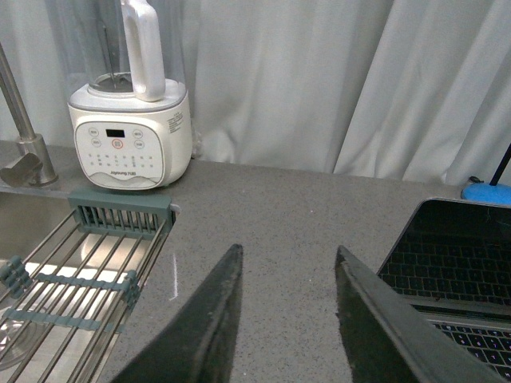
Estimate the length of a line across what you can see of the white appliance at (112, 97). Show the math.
Actual size ≈ 20.7 cm
Edges: (69, 105), (184, 86)
Apparent size = √((184 − 69)² + (105 − 86)²) = 117 px
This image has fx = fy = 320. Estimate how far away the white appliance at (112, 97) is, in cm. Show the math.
Distance = focal length × actual size ÷ apparent size = 320 × 20.7 ÷ 117 = 56.6 cm
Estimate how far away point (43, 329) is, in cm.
45.4
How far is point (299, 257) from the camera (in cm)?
50.6
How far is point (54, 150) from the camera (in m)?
0.746
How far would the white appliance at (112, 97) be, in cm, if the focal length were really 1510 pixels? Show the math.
Distance = focal length × actual size ÷ apparent size = 1510 × 20.7 ÷ 117 = 267.2 cm
